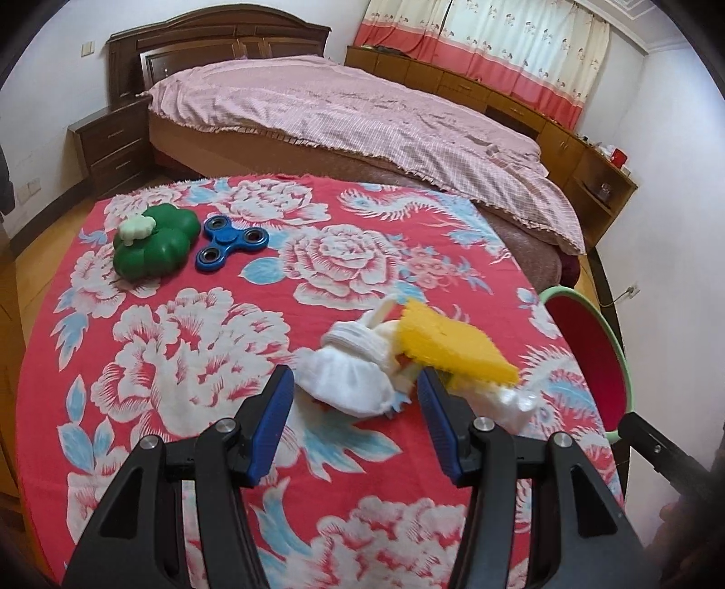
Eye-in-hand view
Question: Which of the red flowered tablecloth at (190, 345) and the blue fidget spinner at (231, 243) is at the front, depth-wise? Format: JSON
Answer: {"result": "red flowered tablecloth"}

Question: What's the depth of the crumpled white tissue at (347, 381) in this frame, in m? Format: JSON
Answer: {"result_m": 0.152}

Question: The red flowered tablecloth at (190, 345) and the green clover-shaped toy at (154, 245): distance, in m? Format: JSON
Answer: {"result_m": 0.095}

Question: Work out how much farther the pink cover at (363, 123) lies from the camera than point (365, 225) does. I need it in m. Format: JSON
Answer: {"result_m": 0.416}

Question: farther from camera: point (511, 388) than point (385, 508)? Format: JSON
Answer: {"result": true}

